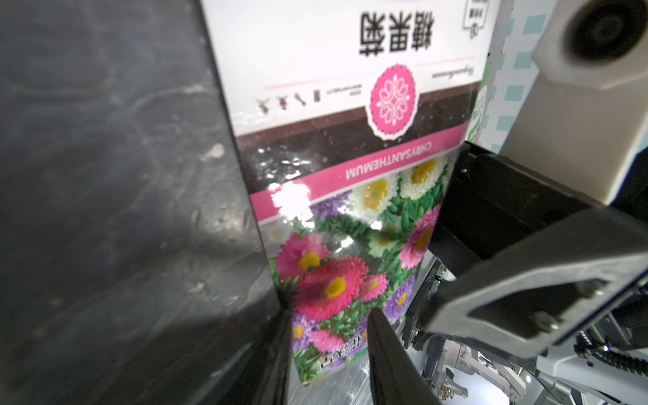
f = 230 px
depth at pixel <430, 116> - 3.6 inches
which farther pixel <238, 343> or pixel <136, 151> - Pixel <238, 343>
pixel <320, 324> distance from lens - 4.4 inches
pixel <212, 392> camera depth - 2.9 inches
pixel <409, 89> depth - 3.1 inches
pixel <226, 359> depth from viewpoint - 2.9 inches
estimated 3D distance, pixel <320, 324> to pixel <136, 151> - 4.0 inches
